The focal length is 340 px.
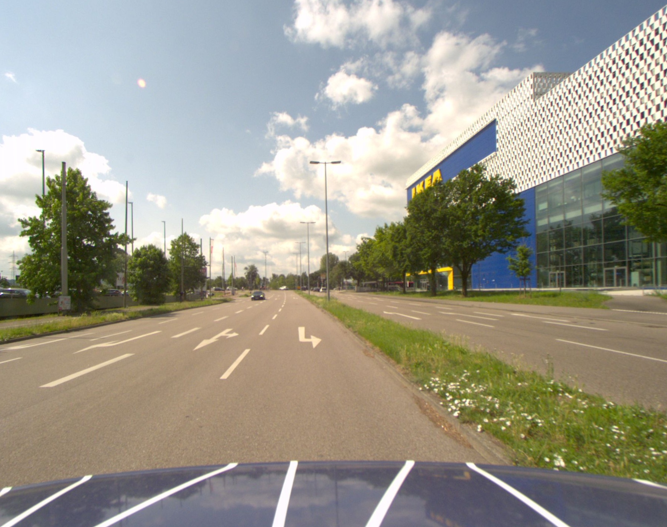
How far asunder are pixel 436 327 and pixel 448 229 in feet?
110

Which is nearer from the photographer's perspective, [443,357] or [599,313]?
[443,357]

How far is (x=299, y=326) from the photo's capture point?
14674 mm

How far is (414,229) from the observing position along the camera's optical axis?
42.4 meters

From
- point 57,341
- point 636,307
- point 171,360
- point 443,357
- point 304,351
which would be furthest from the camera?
point 636,307

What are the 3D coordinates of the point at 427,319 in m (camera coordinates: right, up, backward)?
(4.32, -2.72, -16.82)

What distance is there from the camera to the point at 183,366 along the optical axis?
7.25 metres

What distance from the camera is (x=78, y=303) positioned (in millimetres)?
23101

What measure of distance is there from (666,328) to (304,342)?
14.3 metres

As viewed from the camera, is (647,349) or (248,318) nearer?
(647,349)

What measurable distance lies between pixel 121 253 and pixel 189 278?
24.3m

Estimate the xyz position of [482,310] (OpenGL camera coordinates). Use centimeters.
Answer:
(1001, -334, -2483)

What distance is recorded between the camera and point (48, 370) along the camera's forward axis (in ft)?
22.8

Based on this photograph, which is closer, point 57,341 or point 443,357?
point 443,357

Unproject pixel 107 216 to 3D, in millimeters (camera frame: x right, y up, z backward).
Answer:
(-17037, 3539, -24217)

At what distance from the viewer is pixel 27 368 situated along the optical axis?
23.2 feet

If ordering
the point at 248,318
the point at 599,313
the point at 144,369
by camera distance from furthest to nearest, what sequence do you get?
the point at 599,313, the point at 248,318, the point at 144,369

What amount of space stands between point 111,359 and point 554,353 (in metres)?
10.9

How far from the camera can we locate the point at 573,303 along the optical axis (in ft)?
85.7

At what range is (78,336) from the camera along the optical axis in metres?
12.8

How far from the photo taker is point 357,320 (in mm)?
14335

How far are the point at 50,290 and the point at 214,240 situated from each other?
4137cm

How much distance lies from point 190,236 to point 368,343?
153 feet
